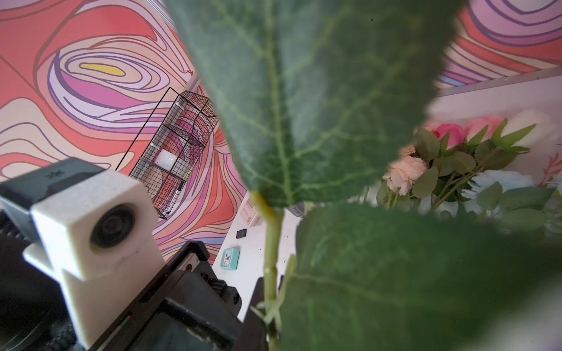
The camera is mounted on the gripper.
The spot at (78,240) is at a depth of 7 centimetres.
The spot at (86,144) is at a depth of 57 centimetres.
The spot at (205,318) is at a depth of 10 centimetres.
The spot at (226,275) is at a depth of 67 centimetres.
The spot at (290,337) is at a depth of 6 centimetres.
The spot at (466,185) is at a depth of 32 centimetres.
